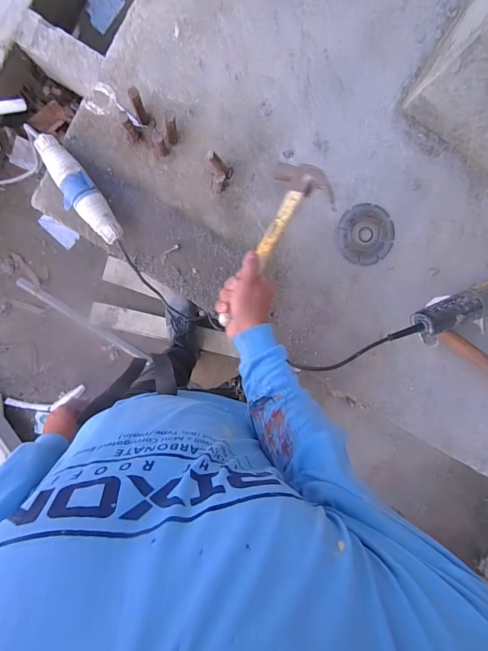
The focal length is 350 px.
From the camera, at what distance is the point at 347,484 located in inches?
13.53

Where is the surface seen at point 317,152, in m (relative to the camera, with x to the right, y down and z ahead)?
(0.126, -0.298, 0.607)

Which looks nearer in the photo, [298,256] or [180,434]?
[180,434]

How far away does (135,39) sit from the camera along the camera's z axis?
576 mm

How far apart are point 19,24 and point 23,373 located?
1151 millimetres

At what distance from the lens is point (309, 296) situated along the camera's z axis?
0.65 m

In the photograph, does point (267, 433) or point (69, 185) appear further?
point (69, 185)

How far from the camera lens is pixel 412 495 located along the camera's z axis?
4.723 feet

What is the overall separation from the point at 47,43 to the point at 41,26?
45 mm

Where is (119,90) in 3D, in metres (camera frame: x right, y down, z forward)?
(-0.207, -0.393, 0.590)

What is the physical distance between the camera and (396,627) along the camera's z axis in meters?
0.19

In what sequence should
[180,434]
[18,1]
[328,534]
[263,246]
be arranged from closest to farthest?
1. [328,534]
2. [180,434]
3. [263,246]
4. [18,1]

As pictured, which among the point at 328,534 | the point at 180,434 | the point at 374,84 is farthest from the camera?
the point at 374,84

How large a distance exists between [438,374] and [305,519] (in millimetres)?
537

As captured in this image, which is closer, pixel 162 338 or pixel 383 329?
pixel 383 329

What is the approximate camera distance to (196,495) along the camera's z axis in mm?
259

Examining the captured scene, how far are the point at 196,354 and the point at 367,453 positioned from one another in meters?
0.80

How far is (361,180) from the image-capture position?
0.62 meters

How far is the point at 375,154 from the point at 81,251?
109.2 centimetres

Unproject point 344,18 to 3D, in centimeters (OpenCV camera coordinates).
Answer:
(16.5, -50.2, 57.8)

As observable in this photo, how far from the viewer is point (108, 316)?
4.445ft

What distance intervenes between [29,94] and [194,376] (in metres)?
1.13

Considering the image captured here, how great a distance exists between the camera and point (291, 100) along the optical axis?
0.60 meters
